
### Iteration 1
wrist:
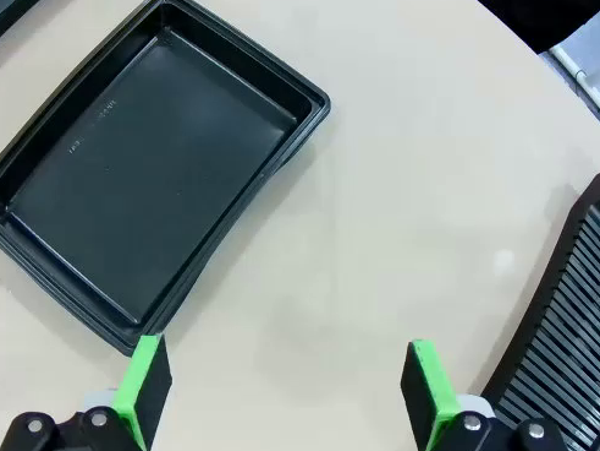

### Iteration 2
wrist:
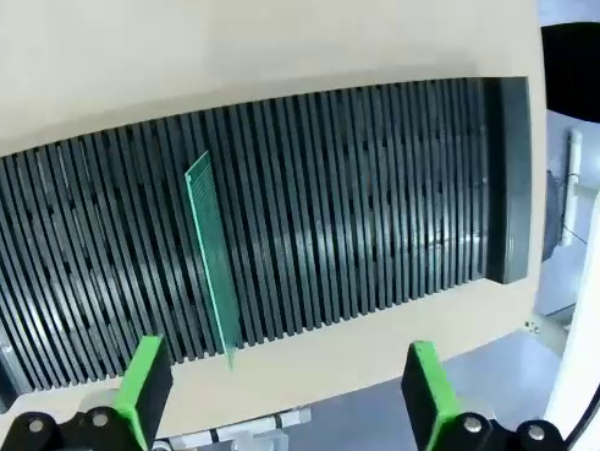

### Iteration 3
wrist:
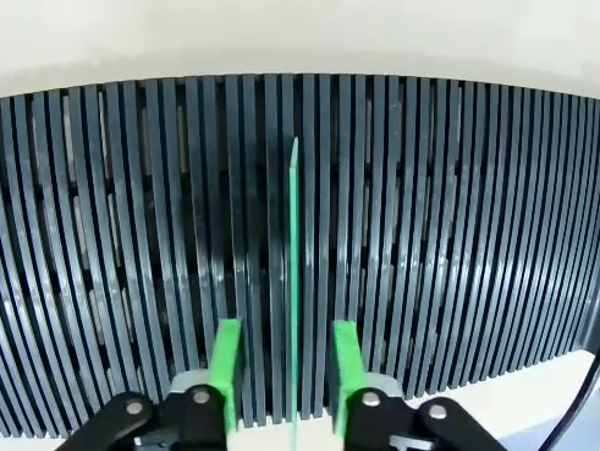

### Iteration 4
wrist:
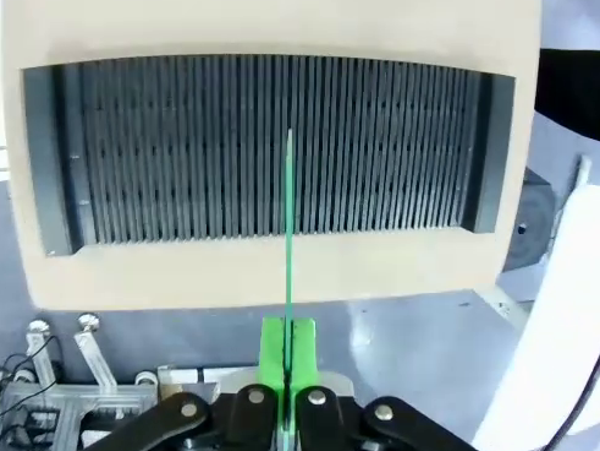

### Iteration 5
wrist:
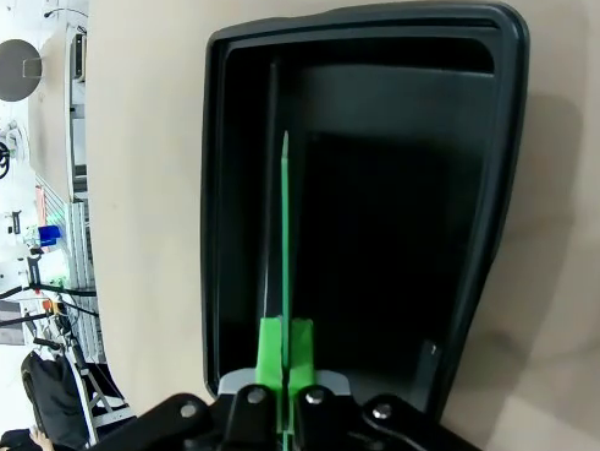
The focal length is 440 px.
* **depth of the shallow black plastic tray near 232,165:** 20 cm
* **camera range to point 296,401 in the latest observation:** 11 cm
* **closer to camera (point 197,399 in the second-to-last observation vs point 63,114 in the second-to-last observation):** Point 197,399 in the second-to-last observation
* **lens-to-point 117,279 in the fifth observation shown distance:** 45 cm
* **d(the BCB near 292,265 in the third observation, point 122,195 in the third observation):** 8 cm
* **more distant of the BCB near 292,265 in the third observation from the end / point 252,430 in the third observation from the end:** Point 252,430 in the third observation from the end
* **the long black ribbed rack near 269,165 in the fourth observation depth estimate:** 42 cm
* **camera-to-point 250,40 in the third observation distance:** 18 cm
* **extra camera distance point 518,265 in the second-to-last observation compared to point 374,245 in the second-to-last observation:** 72 cm
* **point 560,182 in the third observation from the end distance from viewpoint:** 22 cm
